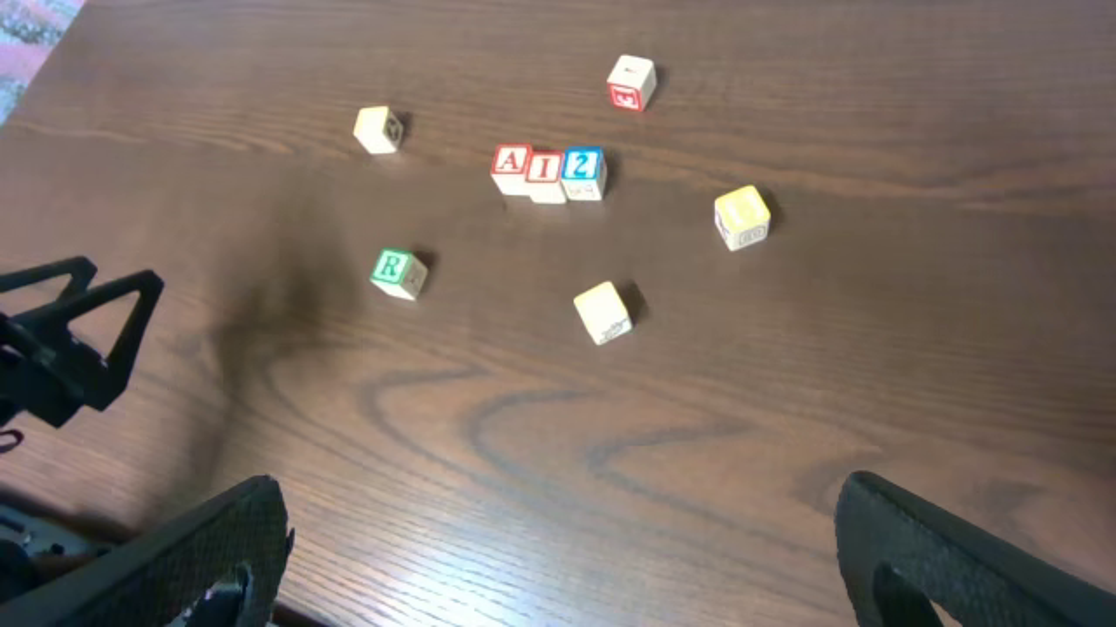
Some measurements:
Input: After spinning the image half a turn, is the cube at (741, 216) on the left-hand side? Return JSON.
Output: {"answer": "yes"}
Input: Imagine a barrier running down the right edge of the frame. Which would be nearer to it sideways, the cube at (741, 216) or the red-and-white block at (513, 154)? Return JSON.
Output: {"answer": "the cube"}
